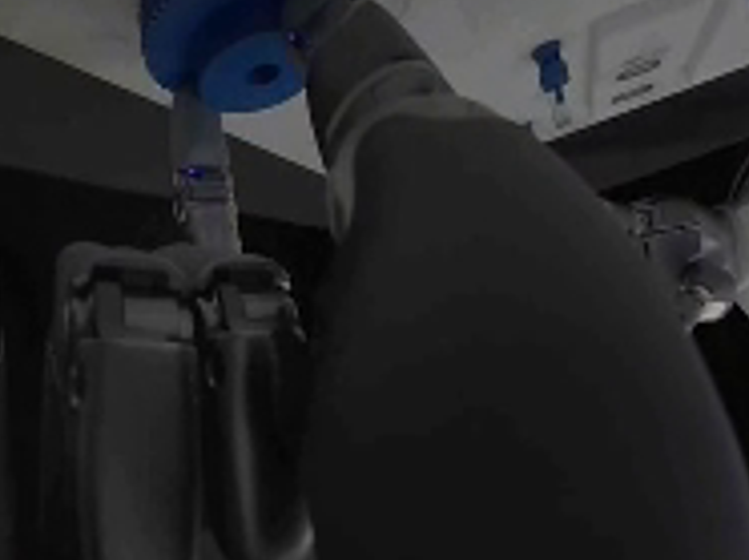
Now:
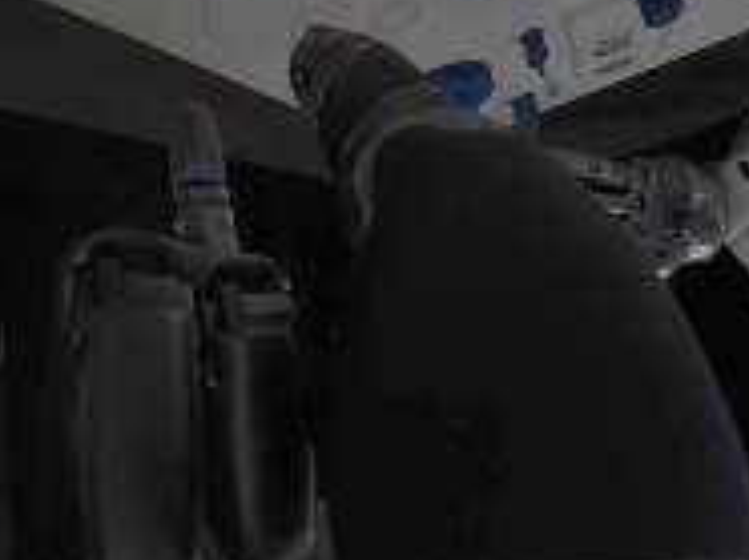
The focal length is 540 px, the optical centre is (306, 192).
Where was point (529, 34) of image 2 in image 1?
[544, 48]
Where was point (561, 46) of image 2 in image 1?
[581, 65]
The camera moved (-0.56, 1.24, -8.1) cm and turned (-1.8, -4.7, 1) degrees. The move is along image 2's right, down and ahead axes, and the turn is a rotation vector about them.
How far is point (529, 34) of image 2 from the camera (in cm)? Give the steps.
Same point in image 1: (544, 48)
Lens distortion: too large to triangulate
Depth by eye ≈ 29.3 cm
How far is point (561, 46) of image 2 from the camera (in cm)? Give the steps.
Same point in image 1: (581, 65)
Lens distortion: too large to triangulate
Depth by eye ≈ 31.8 cm
